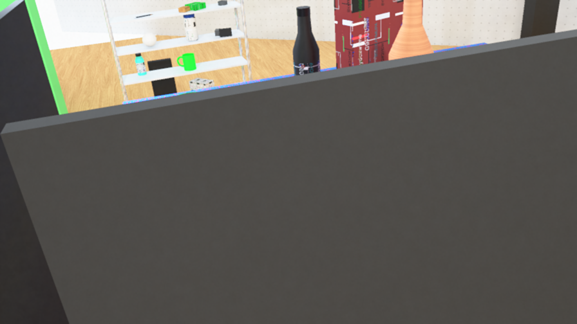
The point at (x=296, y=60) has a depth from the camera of 1126 mm.
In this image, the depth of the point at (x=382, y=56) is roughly 1011 mm.
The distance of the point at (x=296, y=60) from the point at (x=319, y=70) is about 59 mm.
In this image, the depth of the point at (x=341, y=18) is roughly 957 mm.
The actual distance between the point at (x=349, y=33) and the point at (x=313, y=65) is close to 185 mm.
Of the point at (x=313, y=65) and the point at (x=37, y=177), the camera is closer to the point at (x=37, y=177).
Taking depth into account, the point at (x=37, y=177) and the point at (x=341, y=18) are 723 mm apart.
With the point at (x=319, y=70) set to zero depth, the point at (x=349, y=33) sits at -194 mm.
